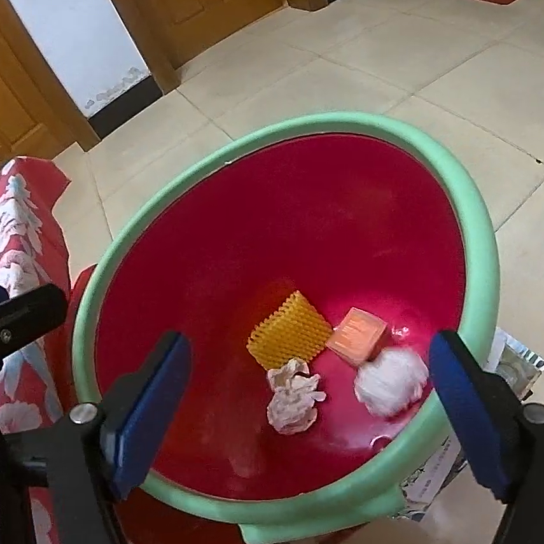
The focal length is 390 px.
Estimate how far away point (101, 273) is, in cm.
23.7
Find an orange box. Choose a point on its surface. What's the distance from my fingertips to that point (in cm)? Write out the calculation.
Where the fingertips would meet: at (311, 341), depth ≈ 12.9 cm
Orange box: at (357, 335), depth ≈ 37.0 cm
Forward = object depth - fingertip depth = 37.0 - 12.9 = 24.1 cm
Right of the fingertips ≈ 4.7 cm
Down from the fingertips ≈ 6.3 cm
Distance = sqrt(forward^2 + right^2 + down^2) = sqrt(24.1^2 + 4.7^2 + 6.3^2) = 25.3 cm
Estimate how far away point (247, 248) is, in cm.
33.0
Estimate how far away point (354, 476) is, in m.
0.125
